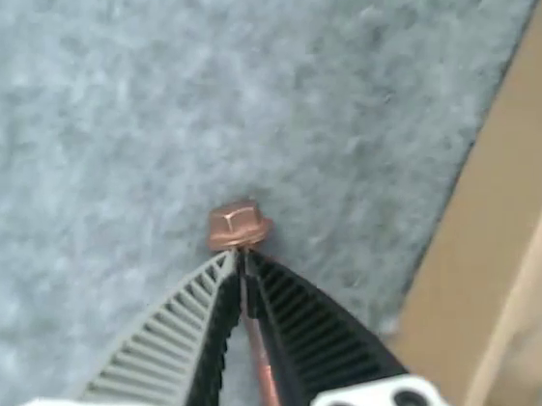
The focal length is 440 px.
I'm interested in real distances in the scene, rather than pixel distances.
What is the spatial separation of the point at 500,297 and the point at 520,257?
1.1 centimetres

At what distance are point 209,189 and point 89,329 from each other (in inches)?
1.94

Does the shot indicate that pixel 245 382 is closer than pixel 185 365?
No

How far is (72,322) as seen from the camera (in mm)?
117

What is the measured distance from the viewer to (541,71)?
0.403 ft

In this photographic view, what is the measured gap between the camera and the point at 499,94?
5.35 inches

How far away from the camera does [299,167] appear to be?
0.12 metres

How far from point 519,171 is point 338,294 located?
0.198 ft

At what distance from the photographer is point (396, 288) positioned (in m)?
0.13

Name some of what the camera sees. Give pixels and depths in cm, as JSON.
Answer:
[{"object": "box wall", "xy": [518, 222], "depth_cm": 10.8}, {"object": "copper bolt", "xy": [239, 226], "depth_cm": 11.3}]

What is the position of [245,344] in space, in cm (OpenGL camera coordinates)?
(-0.7, -4.2, -12.7)

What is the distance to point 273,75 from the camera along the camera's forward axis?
121 millimetres

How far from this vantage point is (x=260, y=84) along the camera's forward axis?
0.395ft

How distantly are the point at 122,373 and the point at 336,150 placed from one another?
0.08m

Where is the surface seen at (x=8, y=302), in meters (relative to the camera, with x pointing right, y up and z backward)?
(-0.068, -0.026, -0.115)

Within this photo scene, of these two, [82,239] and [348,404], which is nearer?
[348,404]

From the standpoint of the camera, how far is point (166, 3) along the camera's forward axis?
115mm
